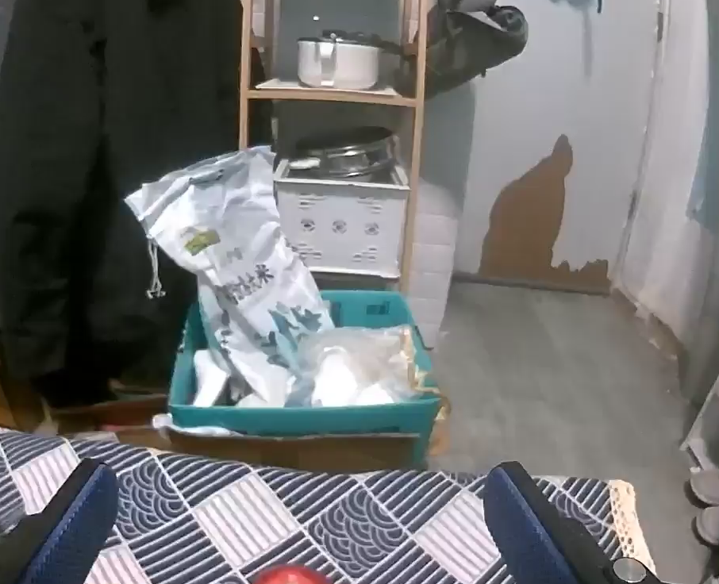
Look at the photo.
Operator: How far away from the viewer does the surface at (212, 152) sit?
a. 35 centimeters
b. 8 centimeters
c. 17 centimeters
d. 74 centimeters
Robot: d. 74 centimeters
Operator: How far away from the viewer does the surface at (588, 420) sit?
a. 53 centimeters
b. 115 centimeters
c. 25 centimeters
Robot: b. 115 centimeters
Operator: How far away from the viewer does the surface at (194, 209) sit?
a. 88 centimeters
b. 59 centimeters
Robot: b. 59 centimeters
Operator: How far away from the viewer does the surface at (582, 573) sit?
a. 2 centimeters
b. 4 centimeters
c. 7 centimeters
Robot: c. 7 centimeters
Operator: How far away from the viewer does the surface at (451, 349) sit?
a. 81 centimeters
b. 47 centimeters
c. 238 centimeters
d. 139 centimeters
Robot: d. 139 centimeters
